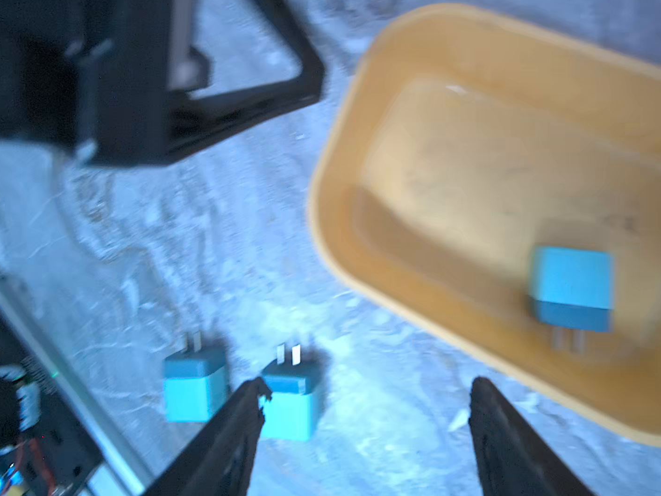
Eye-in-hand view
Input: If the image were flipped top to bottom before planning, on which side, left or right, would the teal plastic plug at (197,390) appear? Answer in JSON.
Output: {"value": "left"}
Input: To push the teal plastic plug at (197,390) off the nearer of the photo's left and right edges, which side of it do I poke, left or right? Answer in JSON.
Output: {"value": "right"}
